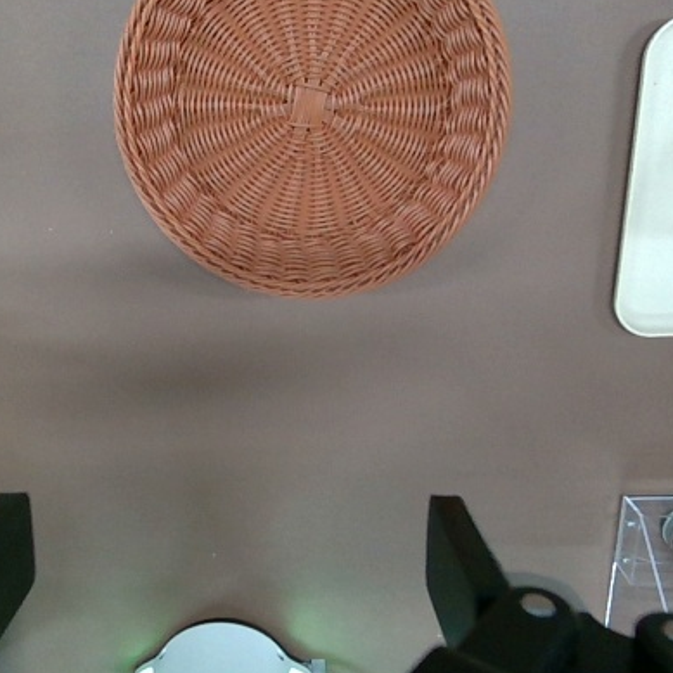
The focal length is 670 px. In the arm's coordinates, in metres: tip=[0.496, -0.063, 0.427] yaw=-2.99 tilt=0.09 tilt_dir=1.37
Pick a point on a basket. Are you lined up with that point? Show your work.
Basket: at (315, 89)
Where the gripper would land: (283, 229)
Error right in the image ≈ 0.027 m
Error up in the image ≈ 0.112 m
Image right, in the arm's axes = (cos(yaw), sin(yaw)) = (cos(-2.99), sin(-2.99)) = (-0.989, -0.151)
Image up, in the arm's axes = (-sin(yaw), cos(yaw)) = (0.151, -0.989)
Move = error right × image right + error up × image up = 0.027 × (-0.989, -0.151) + 0.112 × (0.151, -0.989) = (-0.010, -0.115) m
Goal = tip + move = (0.496, -0.063) + (-0.010, -0.115) = (0.486, -0.178) m
Length of the move = √((-0.010)² + (-0.115)²) = 0.115 m
Lined up (within 0.02 m)? 0.115 ≥ 0.02, so no
